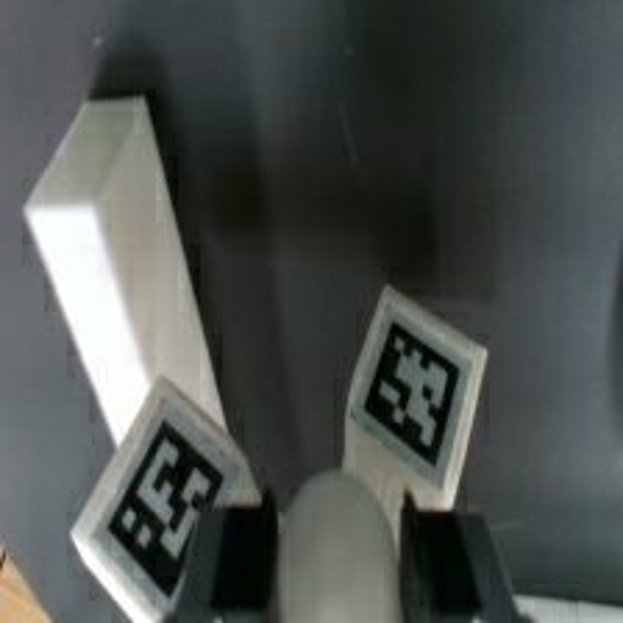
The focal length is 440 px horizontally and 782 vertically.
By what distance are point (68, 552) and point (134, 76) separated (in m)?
0.202

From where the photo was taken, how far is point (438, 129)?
0.392 feet

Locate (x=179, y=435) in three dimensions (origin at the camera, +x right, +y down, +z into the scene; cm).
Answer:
(-2.8, 1.5, 9.0)

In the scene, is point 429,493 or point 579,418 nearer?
point 429,493

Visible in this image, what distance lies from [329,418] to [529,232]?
0.271 feet

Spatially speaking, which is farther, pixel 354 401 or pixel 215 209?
pixel 215 209

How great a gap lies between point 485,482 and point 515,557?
3.4cm

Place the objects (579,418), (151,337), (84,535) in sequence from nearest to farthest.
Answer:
(84,535) < (151,337) < (579,418)

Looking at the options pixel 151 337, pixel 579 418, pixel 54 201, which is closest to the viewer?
pixel 54 201

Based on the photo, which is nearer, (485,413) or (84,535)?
(84,535)

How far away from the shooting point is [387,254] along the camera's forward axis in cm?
13.8

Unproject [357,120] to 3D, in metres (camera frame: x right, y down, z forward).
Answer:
(0.012, -0.029, 0.122)

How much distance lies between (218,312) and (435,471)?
97 mm

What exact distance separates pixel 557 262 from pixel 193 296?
118mm

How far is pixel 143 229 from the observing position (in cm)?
12.7

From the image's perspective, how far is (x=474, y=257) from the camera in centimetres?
13.4

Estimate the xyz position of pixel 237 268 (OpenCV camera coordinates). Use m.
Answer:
(-0.027, -0.007, 0.151)

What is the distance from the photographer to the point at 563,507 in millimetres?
174

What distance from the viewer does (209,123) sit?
0.427 feet

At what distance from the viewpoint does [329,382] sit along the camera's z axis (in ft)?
0.546

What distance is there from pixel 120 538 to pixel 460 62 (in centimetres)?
9.8

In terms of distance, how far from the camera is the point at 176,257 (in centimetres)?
14.6

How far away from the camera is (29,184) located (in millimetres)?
151
